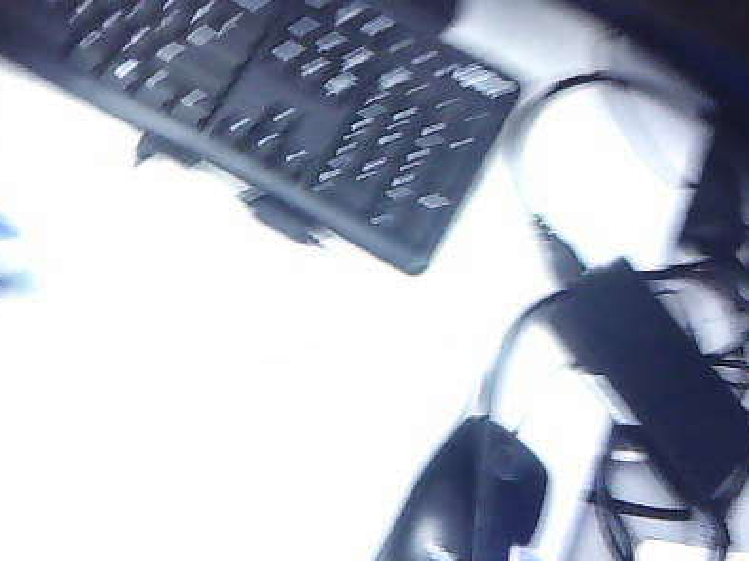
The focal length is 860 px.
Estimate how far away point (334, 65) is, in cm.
52.4
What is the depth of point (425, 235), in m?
0.497
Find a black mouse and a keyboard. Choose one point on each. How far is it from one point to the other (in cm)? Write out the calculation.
Black mouse: pixel (425, 554), depth ≈ 40.7 cm
Keyboard: pixel (266, 63), depth ≈ 52.2 cm
Difference across the image ≈ 26.6 cm
Depth difference = 52.2 - 40.7 = 11.5 cm
Straight-line distance = √(difference across the image² + depth difference²) = √(26.6² + 11.5²) = 29.0 cm
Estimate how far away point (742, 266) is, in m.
0.576
